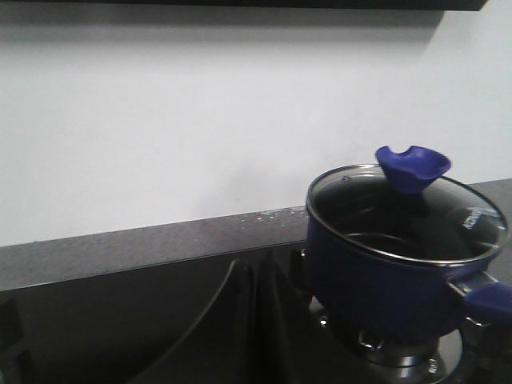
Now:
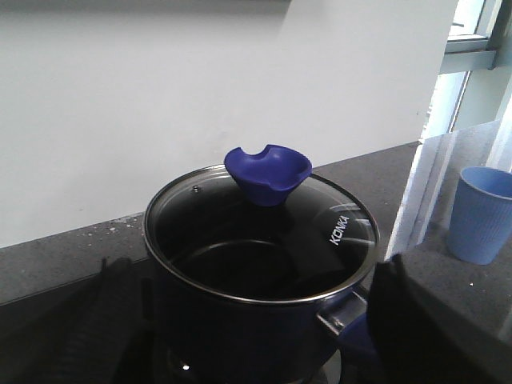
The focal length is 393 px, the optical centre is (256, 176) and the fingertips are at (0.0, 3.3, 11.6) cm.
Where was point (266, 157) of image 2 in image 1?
[409, 155]
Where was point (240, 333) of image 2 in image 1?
[379, 284]
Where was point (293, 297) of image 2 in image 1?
[427, 259]
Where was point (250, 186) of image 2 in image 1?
[397, 173]
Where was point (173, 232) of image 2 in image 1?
[329, 206]
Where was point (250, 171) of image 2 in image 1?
[396, 163]
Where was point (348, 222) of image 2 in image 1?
[481, 214]
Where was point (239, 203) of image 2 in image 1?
[381, 193]
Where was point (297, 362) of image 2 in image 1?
[424, 324]
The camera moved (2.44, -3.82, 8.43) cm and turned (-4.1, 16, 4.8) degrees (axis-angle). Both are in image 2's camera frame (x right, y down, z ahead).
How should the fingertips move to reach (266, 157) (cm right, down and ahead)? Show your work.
In image 1: (409, 155)
Lens distortion: small
With the camera's turn undone = (409, 155) rotated by (4.1, -16, -4.8) degrees = (290, 121)
Parallax in y = 121 - 157 = -36 px
Pixels from centre = 121 - 176 = -55 px
Depth = (focal length * move down - pixels from centre * move ahead) / parallax = (393 * (-3.82) - (-55) * 8.43) / (-36) = (-1501.26 - (-463.65)) / (-36) = -1037.61 / (-36) = 28.8 cm
Right of the camera = (x - centre x) * depth / focal length = (266 - 256) * 28.8 / 393 = 0.7 cm
Down from the camera = (y - centre y) * depth / focal length = (157 - 176) * 28.8 / 393 = -1.4 cm
From the fingertips = (right, down, depth) - fingertips = (0.7, -1.4, 28.8) - (0.0, 3.3, 11.6) = (0.7, -4.7, 17.2) cm
If I closed now, would that point be between the fingertips? no
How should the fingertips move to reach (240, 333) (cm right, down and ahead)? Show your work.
In image 1: (379, 284)
Lens distortion: small
With the camera's turn undone = (379, 284) rotated by (4.1, -16, -4.8) degrees = (271, 244)
Parallax in y = 244 - 333 = -89 px
Pixels from centre = 244 - 176 = 68 px
Depth = (focal length * move down - pixels from centre * move ahead) / parallax = (393 * (-3.82) - 68 * 8.43) / (-89) = (-1501.26 - 573.24) / (-89) = -2074.5 / (-89) = 23.3 cm
Right of the camera = (x - centre x) * depth / focal length = (240 - 256) * 23.3 / 393 = -0.9 cm
Down from the camera = (y - centre y) * depth / focal length = (333 - 176) * 23.3 / 393 = 9.3 cm
From the fingertips = (right, down, depth) - fingertips = (-0.9, 9.3, 23.3) - (0.0, 3.3, 11.6) = (-0.9, 6.0, 11.7) cm
If I closed now, would that point be between the fingertips? no
